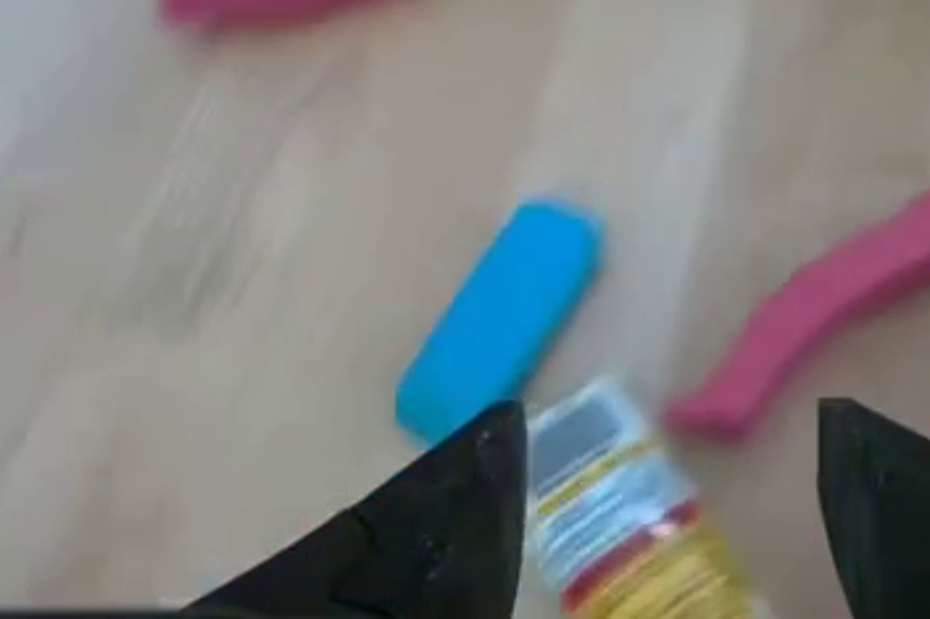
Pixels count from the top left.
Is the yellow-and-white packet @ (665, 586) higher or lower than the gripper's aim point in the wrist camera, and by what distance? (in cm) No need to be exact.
down: 4cm
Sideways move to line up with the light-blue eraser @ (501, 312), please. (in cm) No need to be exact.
left: 3cm
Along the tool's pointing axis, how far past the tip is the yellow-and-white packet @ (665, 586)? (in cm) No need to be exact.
2cm
